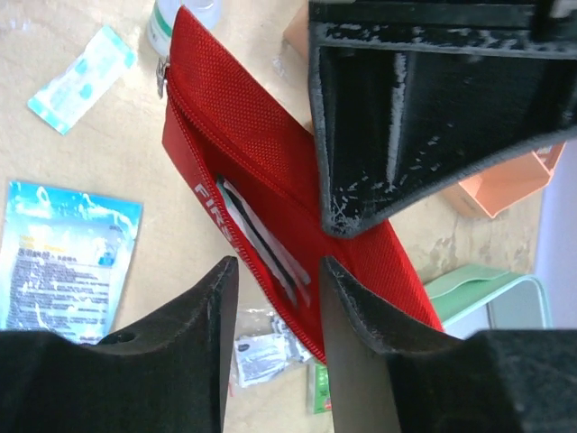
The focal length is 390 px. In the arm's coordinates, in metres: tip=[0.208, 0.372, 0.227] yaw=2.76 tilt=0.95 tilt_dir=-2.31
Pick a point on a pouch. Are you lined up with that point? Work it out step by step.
Pouch: pixel (271, 171)
Where the gripper would land, going straight down: (259, 257)
Offset right in the image ≈ -0.003 m
Offset up in the image ≈ 0.034 m
Image right, in the arm's axes = (cos(yaw), sin(yaw)) = (cos(2.76), sin(2.76)) = (-0.928, 0.372)
Image up, in the arm's axes = (-sin(yaw), cos(yaw)) = (-0.372, -0.928)
Move = offset right · image right + offset up · image up = -0.003 · (-0.928, 0.372) + 0.034 · (-0.372, -0.928) = (-0.010, -0.033) m
Goal = tip + move = (0.208, 0.372) + (-0.010, -0.033) = (0.198, 0.339) m
Distance to move = √((-0.010)² + (-0.033)²) = 0.034 m
Lined up (within 0.02 m)? 0.034 ≥ 0.02, so no
